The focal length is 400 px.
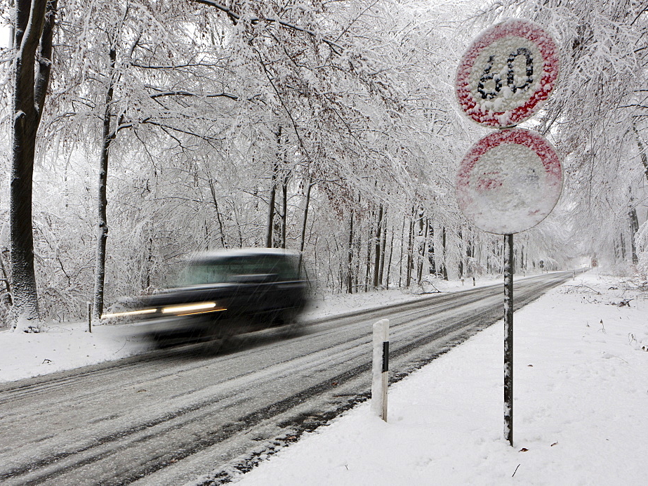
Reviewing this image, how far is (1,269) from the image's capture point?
13419 mm

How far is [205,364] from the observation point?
6480 millimetres

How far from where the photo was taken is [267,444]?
347cm

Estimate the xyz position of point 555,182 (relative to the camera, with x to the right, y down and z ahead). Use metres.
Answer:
(1.59, -0.41, 2.68)

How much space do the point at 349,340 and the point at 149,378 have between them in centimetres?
391

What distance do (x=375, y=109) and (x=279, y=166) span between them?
6.97 m

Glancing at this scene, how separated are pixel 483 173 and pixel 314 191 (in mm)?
19447

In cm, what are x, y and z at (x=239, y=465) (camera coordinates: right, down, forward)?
(-66, 174, 311)

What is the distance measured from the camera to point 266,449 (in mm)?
3377

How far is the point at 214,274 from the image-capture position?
7.89 m

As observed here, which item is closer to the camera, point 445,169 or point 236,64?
point 236,64

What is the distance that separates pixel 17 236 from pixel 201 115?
20.8 feet

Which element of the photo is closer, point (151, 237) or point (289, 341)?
point (289, 341)

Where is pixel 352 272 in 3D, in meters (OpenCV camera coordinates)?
(2.19, 2.26, 30.62)

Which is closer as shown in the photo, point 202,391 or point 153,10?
point 202,391

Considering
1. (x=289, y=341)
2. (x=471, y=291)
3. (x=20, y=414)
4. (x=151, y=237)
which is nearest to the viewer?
(x=20, y=414)

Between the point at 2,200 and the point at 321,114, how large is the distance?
12202mm

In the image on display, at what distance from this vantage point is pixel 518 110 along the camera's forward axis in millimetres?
2901

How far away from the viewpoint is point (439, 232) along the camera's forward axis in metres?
36.4

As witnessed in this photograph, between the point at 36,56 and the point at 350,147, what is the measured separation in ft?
26.0

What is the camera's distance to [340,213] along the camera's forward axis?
10.9 metres

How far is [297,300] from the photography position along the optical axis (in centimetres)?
933

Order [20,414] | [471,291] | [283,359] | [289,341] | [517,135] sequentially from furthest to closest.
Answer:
[471,291], [289,341], [283,359], [20,414], [517,135]
